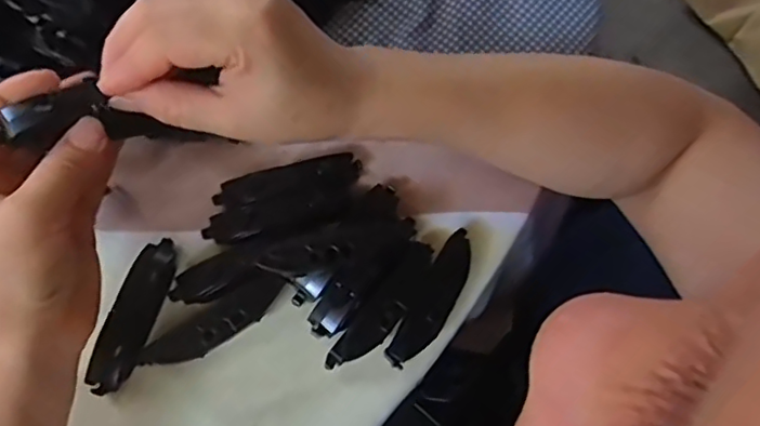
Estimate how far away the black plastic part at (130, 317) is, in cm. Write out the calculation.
Opposite edges: (167, 239), (97, 394)
True size ~ 8.6 cm
Size in the image = sqrt((167 - 97)**2 + (394 - 239)**2) = 170 px
Focal length ~ 630 px
Distance from the camera = focal length * true size / size in the image = 630 * 8.6 / 170 = 31.9 cm
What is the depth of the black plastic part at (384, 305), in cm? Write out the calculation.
Opposite edges: (429, 245), (330, 369)
True size ~ 8.2 cm
Size in the image = sqrt((429 - 330)**2 + (369 - 245)**2) = 159 px
Distance from the camera = focal length * true size / size in the image = 630 * 8.2 / 159 = 32.5 cm
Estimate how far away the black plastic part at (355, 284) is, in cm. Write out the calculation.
Opposite edges: (402, 219), (321, 336)
True size ~ 7.5 cm
Size in the image = sqrt((402 - 321)**2 + (336 - 219)**2) = 142 px
Distance from the camera = focal length * true size / size in the image = 630 * 7.5 / 142 = 33.3 cm
